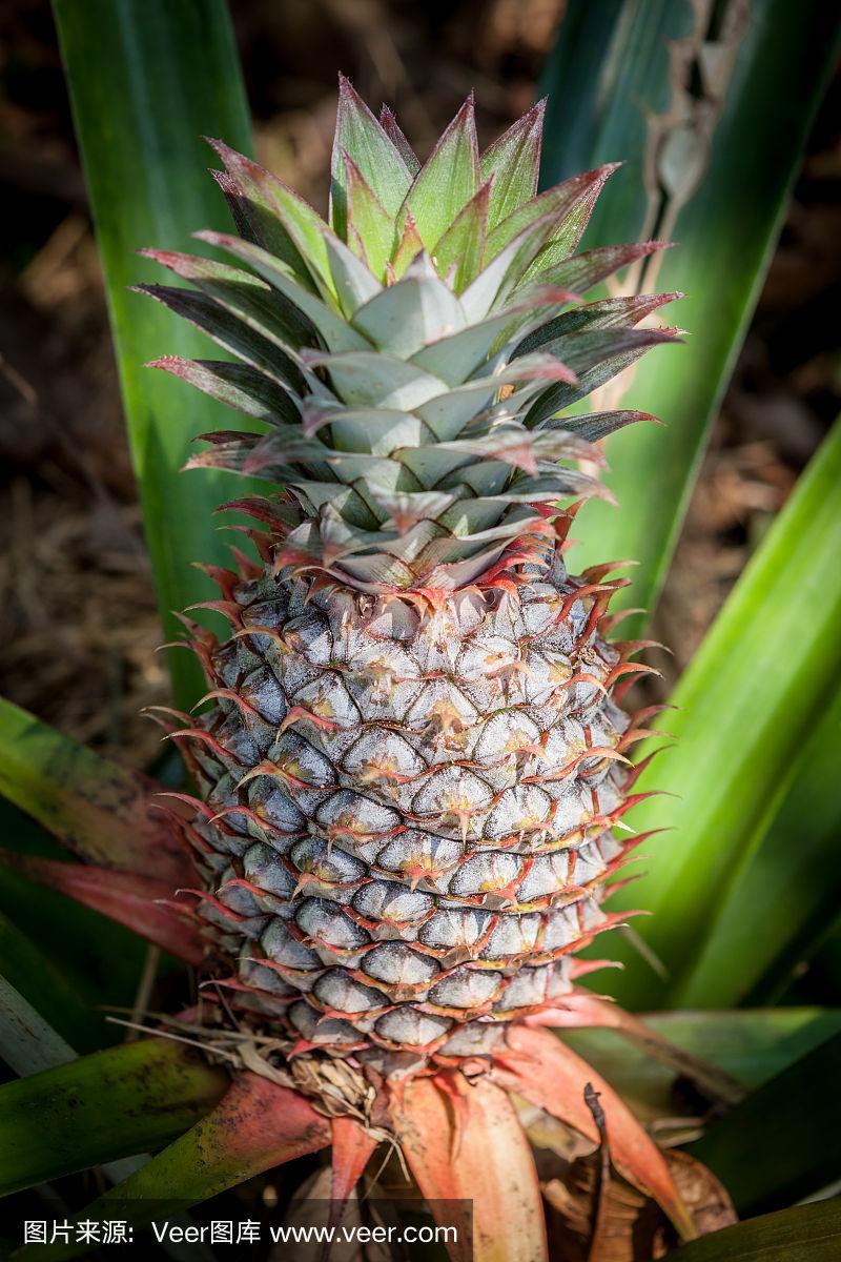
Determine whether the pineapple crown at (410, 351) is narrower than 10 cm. No
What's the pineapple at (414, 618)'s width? Roughly 11.7 cm
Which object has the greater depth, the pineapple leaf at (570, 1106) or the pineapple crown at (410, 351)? The pineapple leaf
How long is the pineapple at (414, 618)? Roughly 28.3 cm
